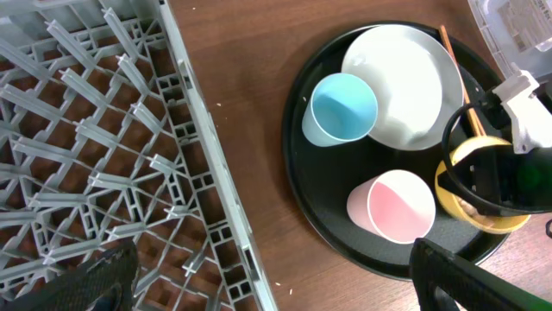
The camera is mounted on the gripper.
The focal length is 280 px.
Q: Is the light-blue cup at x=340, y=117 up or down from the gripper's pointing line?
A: down
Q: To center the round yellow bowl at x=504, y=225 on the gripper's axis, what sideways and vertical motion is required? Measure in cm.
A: right: 27.0 and down: 14.5
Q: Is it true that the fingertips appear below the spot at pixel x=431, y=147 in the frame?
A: yes
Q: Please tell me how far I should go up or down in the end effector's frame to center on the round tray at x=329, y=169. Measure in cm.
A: down: 11.1
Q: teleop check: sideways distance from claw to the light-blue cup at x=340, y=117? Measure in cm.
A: right: 8.2
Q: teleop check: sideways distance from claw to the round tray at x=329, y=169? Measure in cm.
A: right: 7.1
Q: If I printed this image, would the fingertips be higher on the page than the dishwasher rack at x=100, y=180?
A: no
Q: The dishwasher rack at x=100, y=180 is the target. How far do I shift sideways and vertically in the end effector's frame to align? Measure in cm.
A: left: 16.1 and down: 6.0
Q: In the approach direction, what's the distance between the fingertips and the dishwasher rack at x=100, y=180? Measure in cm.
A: 14.9
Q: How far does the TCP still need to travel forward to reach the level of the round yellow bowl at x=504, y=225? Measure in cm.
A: 18.8
